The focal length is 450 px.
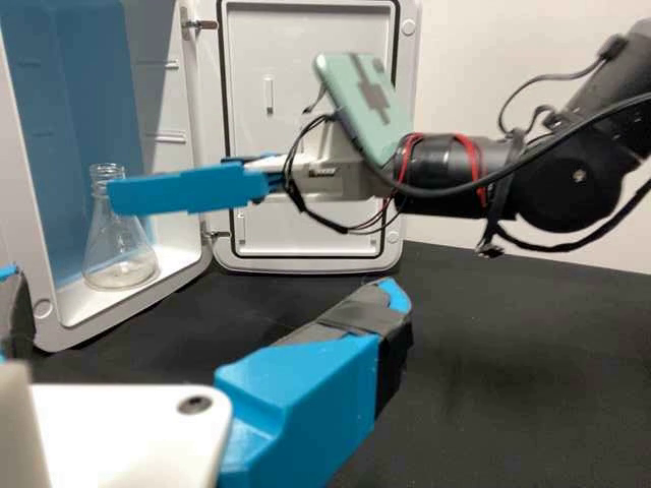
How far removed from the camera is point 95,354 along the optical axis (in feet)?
1.466

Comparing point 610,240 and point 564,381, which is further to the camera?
point 610,240

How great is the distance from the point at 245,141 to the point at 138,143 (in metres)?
0.135

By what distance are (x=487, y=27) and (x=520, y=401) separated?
50.6cm

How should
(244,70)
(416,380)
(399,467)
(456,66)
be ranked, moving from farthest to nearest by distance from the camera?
(456,66) > (244,70) > (416,380) > (399,467)

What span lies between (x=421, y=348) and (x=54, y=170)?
470 millimetres

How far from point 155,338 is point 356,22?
0.411 m

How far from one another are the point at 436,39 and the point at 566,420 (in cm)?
53.0

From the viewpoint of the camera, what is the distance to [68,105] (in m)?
0.555

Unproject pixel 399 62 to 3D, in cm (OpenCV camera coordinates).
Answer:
(8.8, -21.3, 53.3)

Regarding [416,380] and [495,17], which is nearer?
[416,380]

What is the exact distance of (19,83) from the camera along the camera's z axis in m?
0.497

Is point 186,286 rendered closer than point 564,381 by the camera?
No

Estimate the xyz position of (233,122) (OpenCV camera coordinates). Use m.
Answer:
(-0.109, -0.150, 0.553)

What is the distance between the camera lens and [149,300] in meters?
0.535

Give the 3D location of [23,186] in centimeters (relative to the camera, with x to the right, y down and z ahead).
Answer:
(-24.9, -4.9, 38.4)

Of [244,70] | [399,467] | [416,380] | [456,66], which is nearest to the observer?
[399,467]

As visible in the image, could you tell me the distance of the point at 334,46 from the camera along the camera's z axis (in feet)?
1.728

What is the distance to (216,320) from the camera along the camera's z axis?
20.18 inches

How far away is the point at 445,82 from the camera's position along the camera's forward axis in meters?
0.684

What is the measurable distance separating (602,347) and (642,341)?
0.054m

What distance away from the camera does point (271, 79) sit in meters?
0.537

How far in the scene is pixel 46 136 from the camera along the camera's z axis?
53.3cm
